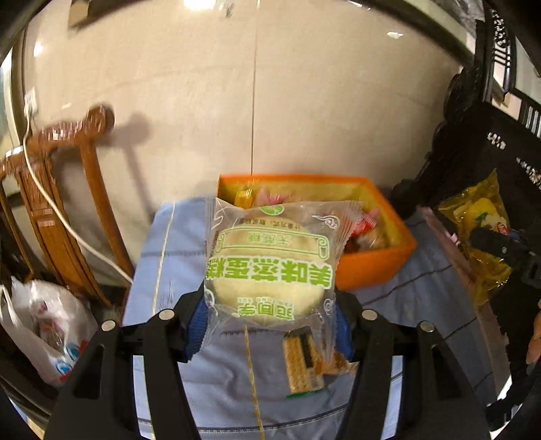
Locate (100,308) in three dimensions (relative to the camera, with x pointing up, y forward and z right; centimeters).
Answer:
(-27.6, 47.1, -54.1)

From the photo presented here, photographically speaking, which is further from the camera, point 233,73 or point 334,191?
point 334,191

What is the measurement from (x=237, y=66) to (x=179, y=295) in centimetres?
44.3

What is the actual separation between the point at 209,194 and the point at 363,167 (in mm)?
413

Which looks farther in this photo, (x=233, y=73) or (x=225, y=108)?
(x=225, y=108)

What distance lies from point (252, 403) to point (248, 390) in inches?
0.84

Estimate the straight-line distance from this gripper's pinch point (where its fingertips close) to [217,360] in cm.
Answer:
22.2

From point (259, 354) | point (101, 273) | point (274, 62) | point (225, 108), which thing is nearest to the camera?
point (259, 354)

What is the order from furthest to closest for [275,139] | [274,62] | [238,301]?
[275,139] → [274,62] → [238,301]

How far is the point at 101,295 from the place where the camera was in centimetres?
46.0

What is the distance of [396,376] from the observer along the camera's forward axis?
226mm

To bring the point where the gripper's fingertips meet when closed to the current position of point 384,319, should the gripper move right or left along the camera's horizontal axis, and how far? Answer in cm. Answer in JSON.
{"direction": "right", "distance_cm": 4.8}

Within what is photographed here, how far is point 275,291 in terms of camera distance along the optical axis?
0.280 ft

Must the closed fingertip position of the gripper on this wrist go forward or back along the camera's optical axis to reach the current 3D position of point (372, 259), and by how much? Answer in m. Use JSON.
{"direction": "forward", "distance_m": 0.155}

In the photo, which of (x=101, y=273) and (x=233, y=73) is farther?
(x=101, y=273)

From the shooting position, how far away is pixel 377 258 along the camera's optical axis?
28.8 cm

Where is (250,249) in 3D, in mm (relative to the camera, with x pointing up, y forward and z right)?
(-12, 91, -8)

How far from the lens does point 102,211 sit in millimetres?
320

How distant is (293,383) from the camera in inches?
8.80

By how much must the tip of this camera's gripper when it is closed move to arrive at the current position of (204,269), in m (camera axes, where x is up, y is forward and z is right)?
(-0.051, 0.246, -0.120)

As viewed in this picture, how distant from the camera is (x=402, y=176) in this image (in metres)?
0.535

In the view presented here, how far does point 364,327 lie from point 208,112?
1.453 ft

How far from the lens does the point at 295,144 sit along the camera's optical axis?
17.82 inches

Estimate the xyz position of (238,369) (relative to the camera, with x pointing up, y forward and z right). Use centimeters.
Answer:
(-21.2, 24.8, -4.3)

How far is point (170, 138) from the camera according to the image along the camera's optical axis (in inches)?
15.93

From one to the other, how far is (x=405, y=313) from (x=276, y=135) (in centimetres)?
46.0

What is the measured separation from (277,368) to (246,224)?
0.866ft
